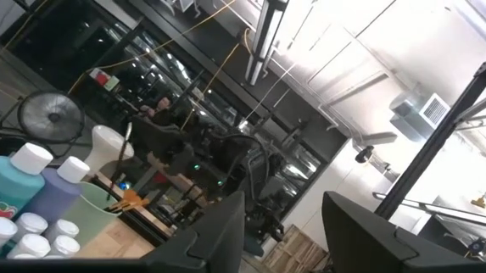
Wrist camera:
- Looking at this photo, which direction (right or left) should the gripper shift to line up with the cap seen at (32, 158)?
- left
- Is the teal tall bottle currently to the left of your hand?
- yes
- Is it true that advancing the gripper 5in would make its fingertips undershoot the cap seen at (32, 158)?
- yes
